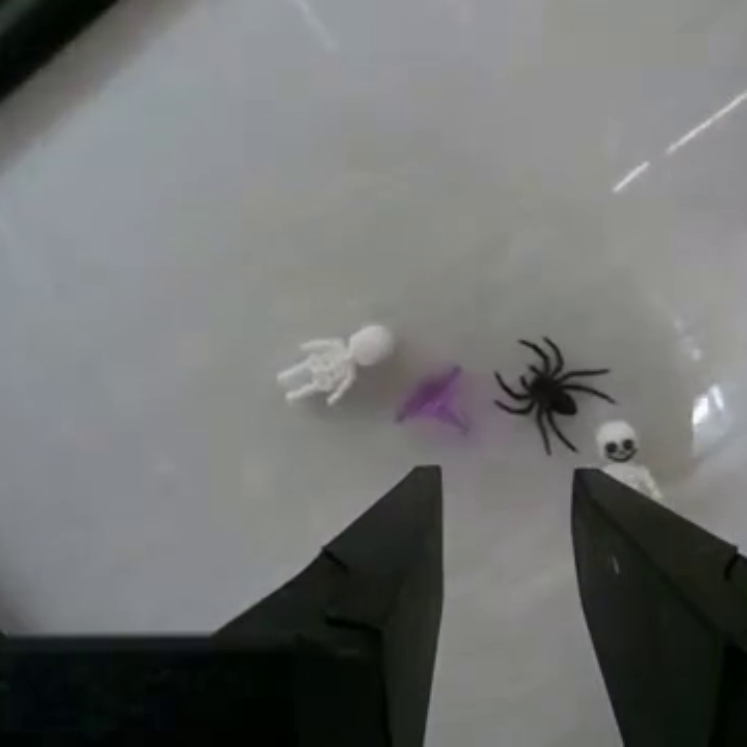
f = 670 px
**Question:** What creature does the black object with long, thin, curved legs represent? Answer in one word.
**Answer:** Spider

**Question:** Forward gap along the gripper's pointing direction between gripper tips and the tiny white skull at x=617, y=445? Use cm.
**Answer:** Around 7.6 cm forward.

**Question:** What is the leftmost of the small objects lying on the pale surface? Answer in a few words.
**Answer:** A small white toy skeleton

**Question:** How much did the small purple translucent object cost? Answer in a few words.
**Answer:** Can't tell from the photo

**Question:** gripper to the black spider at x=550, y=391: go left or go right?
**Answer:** Right, I think.

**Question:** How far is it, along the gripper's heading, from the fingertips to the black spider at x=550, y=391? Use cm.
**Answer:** Around 9.1 cm forward.

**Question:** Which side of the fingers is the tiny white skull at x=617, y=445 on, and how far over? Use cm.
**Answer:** My estimate is 3.7 cm right.

